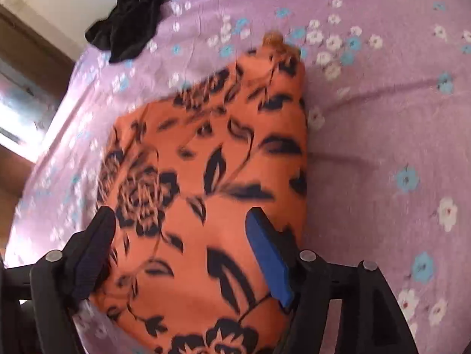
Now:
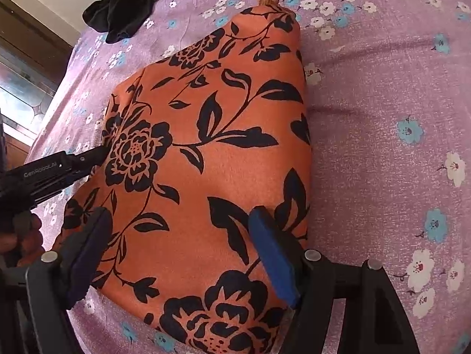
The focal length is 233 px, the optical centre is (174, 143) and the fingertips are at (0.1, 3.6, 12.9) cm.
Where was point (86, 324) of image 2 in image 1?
[97, 346]
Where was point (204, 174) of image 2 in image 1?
[206, 226]
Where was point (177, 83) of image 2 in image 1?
[182, 129]
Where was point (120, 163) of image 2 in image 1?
[130, 208]
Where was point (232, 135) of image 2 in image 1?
[234, 189]
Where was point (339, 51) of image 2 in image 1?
[344, 93]
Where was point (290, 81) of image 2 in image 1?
[291, 133]
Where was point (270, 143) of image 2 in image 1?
[268, 199]
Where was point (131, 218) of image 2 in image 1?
[142, 262]
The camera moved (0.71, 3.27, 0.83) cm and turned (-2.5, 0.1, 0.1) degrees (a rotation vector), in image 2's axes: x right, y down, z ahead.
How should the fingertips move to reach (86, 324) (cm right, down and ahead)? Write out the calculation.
In image 1: (97, 346)
Lens distortion: too large to triangulate
Estimated depth ≈ 20.4 cm
Right of the camera ≈ -10.8 cm
Down from the camera ≈ 22.1 cm
Offset = (right, down, depth) - fingertips = (-10.8, 22.1, 20.4) - (0.1, 3.6, 12.9) = (-10.9, 18.5, 7.5) cm
Between the fingers? no
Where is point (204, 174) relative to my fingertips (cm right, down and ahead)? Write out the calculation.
In image 1: (206, 226)
Lens distortion: too large to triangulate
Estimated depth ≈ 16.0 cm
Right of the camera = (x - centre x) × depth / focal length = (204 - 174) × 16.0 / 233 = 2.1 cm
Down from the camera = (y - centre y) × depth / focal length = (174 - 143) × 16.0 / 233 = 2.1 cm
Offset = (right, down, depth) - fingertips = (2.1, 2.1, 16.0) - (0.1, 3.6, 12.9) = (2.0, -1.5, 3.1) cm
Between the fingers? no
